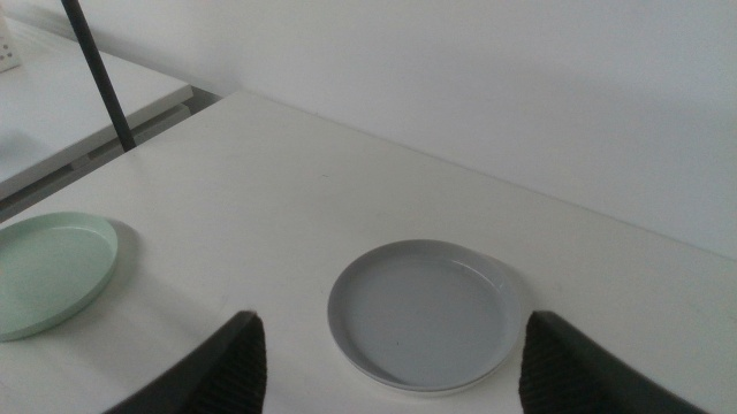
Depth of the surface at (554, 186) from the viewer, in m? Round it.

Approximately 0.65 m.

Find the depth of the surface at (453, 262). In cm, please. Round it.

About 56 cm.

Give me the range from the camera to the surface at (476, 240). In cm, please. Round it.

59 cm, roughly.

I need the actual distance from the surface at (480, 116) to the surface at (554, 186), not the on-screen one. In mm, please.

Roughly 126 mm in a straight line.

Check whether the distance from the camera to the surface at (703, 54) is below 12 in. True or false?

false

